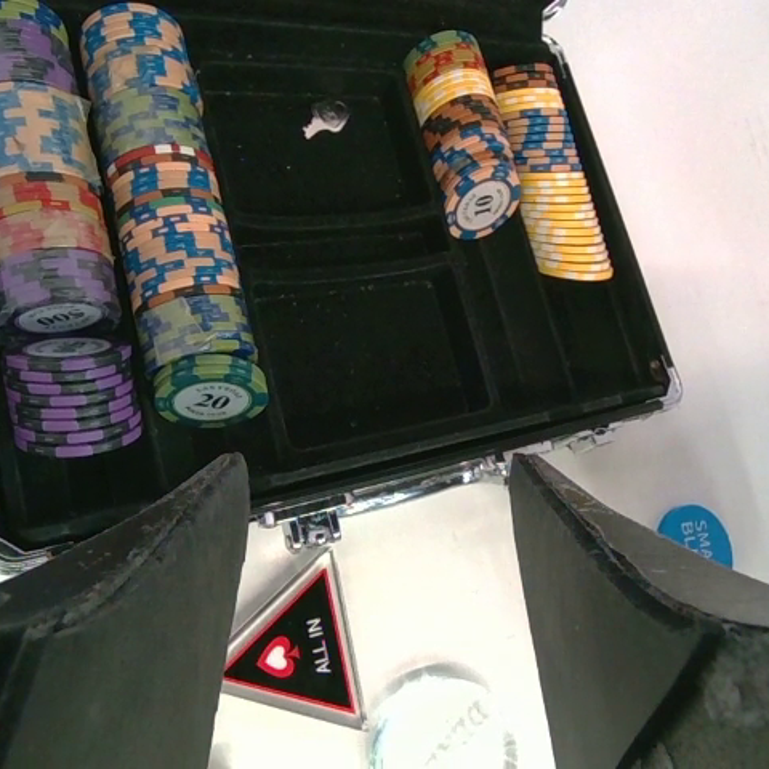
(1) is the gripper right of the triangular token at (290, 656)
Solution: yes
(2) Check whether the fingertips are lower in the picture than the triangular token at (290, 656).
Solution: no
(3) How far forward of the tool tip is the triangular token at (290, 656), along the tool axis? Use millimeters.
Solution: 5 mm
